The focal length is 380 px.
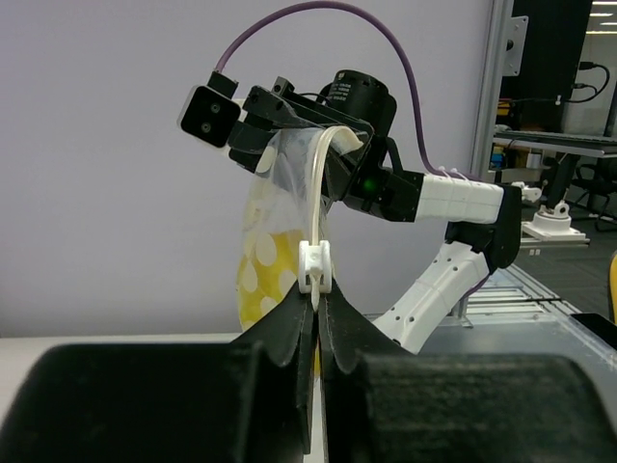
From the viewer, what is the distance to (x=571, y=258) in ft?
10.340

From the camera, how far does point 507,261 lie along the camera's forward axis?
548 mm

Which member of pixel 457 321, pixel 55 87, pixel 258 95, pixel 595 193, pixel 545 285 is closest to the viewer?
pixel 258 95

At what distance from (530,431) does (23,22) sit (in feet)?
2.810

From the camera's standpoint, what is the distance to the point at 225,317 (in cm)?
82.0

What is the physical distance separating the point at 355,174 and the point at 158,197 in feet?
1.816

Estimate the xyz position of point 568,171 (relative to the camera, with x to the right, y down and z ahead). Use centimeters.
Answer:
(84.7, -20.2, 123.8)

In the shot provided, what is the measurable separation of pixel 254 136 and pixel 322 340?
243 mm

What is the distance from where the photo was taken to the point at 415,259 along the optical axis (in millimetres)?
829

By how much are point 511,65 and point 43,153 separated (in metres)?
1.029

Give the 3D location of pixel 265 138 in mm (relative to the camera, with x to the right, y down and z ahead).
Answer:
(-37, -72, 288)

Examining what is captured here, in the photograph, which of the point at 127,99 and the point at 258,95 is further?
the point at 127,99

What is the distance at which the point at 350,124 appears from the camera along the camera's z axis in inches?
11.02

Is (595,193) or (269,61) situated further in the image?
(595,193)

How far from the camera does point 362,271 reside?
0.825 meters

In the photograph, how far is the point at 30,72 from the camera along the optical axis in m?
0.644

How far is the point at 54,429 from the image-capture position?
3.0cm
